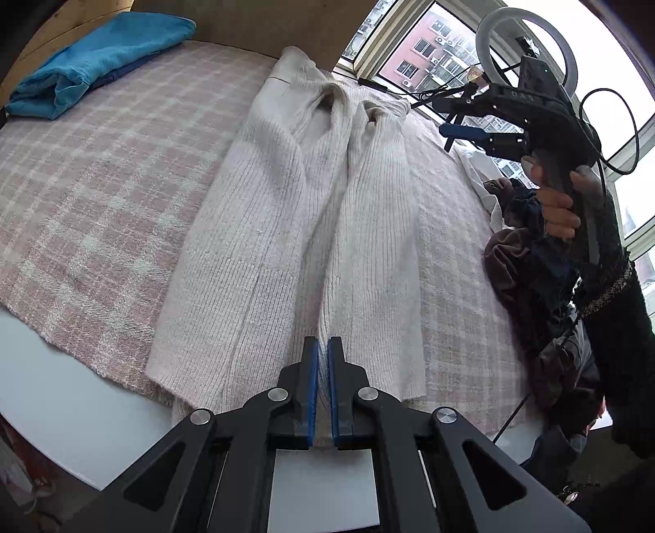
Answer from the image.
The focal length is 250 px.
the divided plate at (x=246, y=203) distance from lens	No divided plate in this image.
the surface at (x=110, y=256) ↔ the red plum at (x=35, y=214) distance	Red plum not visible.
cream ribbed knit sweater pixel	(x=287, y=230)
